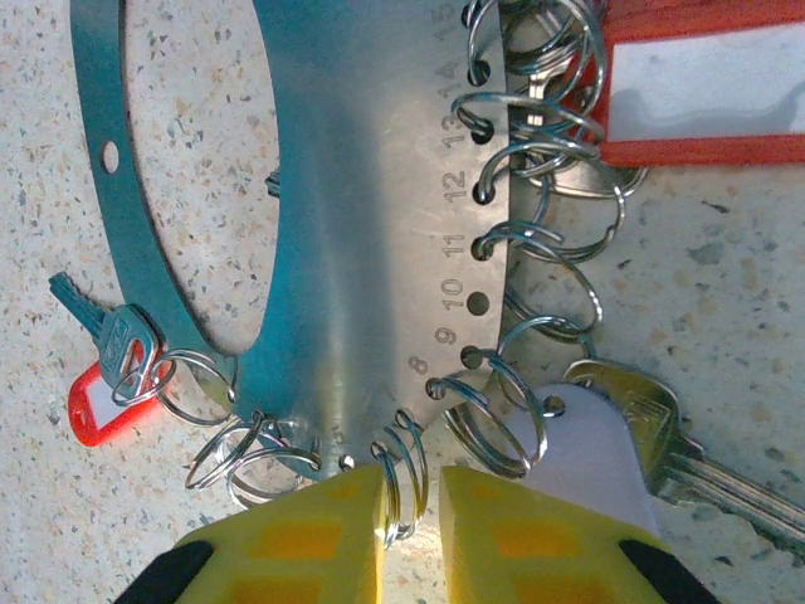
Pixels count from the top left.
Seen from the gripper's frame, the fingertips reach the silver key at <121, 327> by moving 82 millimetres left, 6 millimetres up and 53 millimetres forward.
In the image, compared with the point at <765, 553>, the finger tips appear higher.
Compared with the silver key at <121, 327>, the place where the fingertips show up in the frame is lower.
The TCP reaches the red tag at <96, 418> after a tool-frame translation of 97 millimetres left, 26 millimetres down and 52 millimetres forward.
